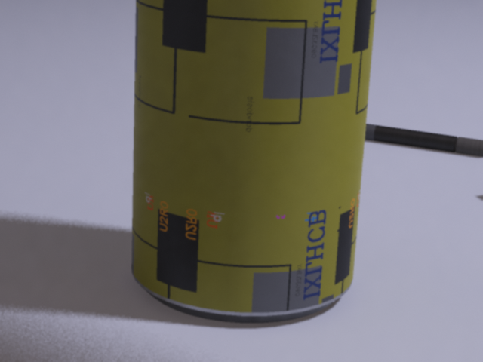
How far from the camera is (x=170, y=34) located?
10.55 inches

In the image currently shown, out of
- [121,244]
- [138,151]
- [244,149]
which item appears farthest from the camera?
[121,244]

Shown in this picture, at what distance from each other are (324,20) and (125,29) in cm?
50.3

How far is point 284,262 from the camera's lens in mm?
279

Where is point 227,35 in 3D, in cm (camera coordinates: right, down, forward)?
(-0.3, -3.6, 26.0)

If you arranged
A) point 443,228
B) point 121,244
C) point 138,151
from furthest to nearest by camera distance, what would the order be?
point 443,228, point 121,244, point 138,151

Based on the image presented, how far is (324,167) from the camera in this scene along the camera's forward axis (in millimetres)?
277

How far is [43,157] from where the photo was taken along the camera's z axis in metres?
0.431

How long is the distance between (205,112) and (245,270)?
0.143 feet

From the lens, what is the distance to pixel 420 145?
1.546 feet

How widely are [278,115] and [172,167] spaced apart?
3.2 cm

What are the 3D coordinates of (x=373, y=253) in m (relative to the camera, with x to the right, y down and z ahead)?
(0.043, 0.024, 0.343)

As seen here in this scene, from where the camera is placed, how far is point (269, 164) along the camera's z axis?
0.270m

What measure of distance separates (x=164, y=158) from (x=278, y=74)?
3.9 cm

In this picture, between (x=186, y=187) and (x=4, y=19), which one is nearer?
(x=186, y=187)

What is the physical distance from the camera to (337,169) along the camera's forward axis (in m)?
0.280

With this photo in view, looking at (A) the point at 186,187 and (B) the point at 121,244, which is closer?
(A) the point at 186,187

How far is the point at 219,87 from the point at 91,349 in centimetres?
7.4

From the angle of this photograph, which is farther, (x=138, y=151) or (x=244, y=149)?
(x=138, y=151)

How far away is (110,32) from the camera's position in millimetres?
735

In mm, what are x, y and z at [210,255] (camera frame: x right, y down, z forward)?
(-8, 20, 278)

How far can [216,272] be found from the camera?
0.279 m

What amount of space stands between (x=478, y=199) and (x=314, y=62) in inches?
6.36
